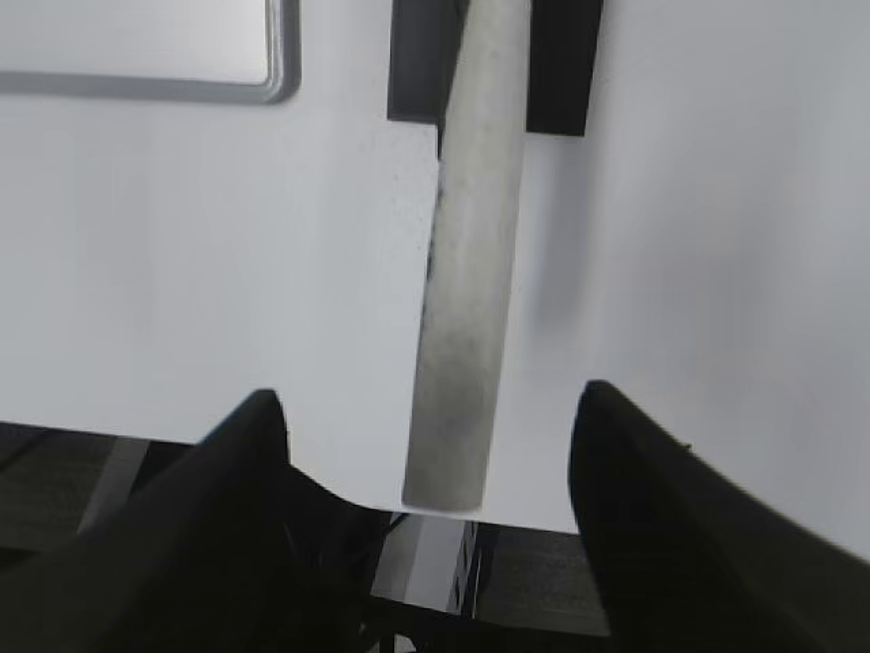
By how much should the gripper move forward to bring its tips level with the knife at <462, 313>?
=> 0.027 m.
In the left-right direction, how far is the knife at <462, 313> from the fingers?
=> Right: 0.007 m.
